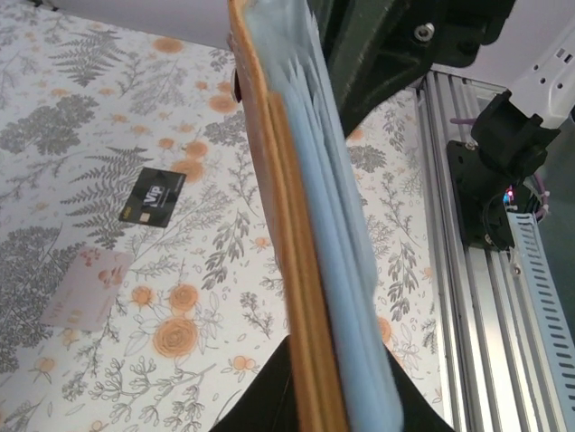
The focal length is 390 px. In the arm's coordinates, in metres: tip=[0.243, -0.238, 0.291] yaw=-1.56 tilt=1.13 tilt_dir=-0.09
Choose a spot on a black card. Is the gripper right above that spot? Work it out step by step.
Black card: pixel (150, 204)
Spot straight below the gripper: (333, 358)
Gap right in the image ≈ -0.161 m
Gap up in the image ≈ 0.264 m
Image right, in the arm's axes = (cos(yaw), sin(yaw)) = (cos(-1.56), sin(-1.56)) = (0.011, -1.000)
Image up, in the arm's axes = (-sin(yaw), cos(yaw)) = (1.000, 0.011)
Move = gap right × image right + gap up × image up = -0.161 × (0.011, -1.000) + 0.264 × (1.000, 0.011) = (0.262, 0.164) m
Target = tip + move = (0.243, -0.238) + (0.262, 0.164) = (0.505, -0.074) m
Length of the move = √(0.262² + 0.164²) = 0.309 m
Lined up (within 0.02 m)? 0.309 ≥ 0.02, so no
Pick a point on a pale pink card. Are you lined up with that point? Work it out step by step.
Pale pink card: pixel (80, 302)
Spot straight below the gripper: (333, 358)
Gap right in the image ≈ -0.192 m
Gap up in the image ≈ 0.137 m
Image right, in the arm's axes = (cos(yaw), sin(yaw)) = (cos(-1.56), sin(-1.56)) = (0.011, -1.000)
Image up, in the arm's axes = (-sin(yaw), cos(yaw)) = (1.000, 0.011)
Move = gap right × image right + gap up × image up = -0.192 × (0.011, -1.000) + 0.137 × (1.000, 0.011) = (0.135, 0.194) m
Target = tip + move = (0.243, -0.238) + (0.135, 0.194) = (0.378, -0.044) m
Length of the move = √(0.135² + 0.194²) = 0.236 m
Lined up (within 0.02 m)? 0.236 ≥ 0.02, so no
